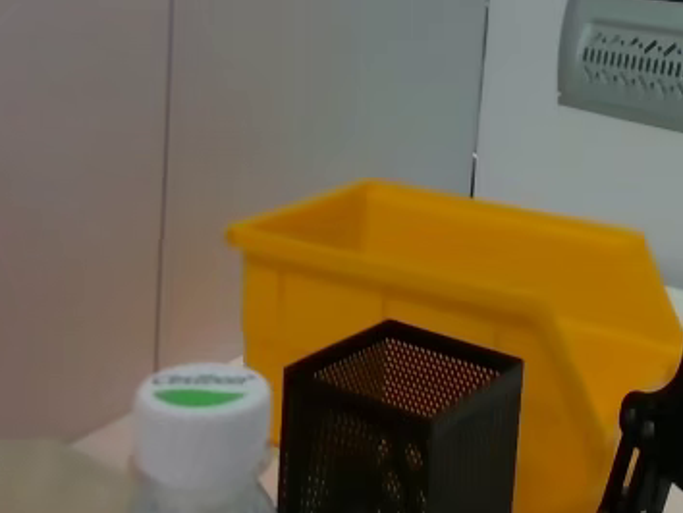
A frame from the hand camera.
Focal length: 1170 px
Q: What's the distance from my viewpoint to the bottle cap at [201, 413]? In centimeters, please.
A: About 26.7 centimeters
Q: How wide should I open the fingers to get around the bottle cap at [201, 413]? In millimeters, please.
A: About 30 millimeters
